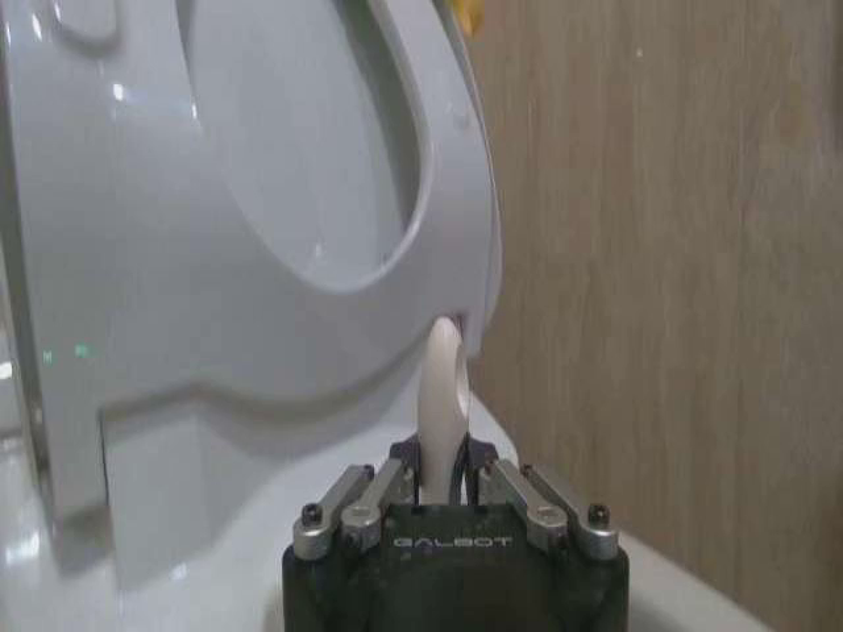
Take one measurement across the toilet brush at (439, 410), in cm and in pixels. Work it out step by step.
Physical span ≈ 2.4 cm
Opposite edges: (418, 410), (469, 410)
Span in the image = 469 − 418 = 51 px
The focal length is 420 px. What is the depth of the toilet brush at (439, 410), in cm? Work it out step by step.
Distance from the camera = focal length × physical span / span in the image = 420 × 2.4 / 51 = 19.8 cm
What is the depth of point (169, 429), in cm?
26.0
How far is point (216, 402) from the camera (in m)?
0.279
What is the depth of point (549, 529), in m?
0.117
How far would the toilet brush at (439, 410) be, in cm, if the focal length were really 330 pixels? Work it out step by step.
Distance from the camera = focal length × physical span / span in the image = 330 × 2.4 / 51 = 15.5 cm
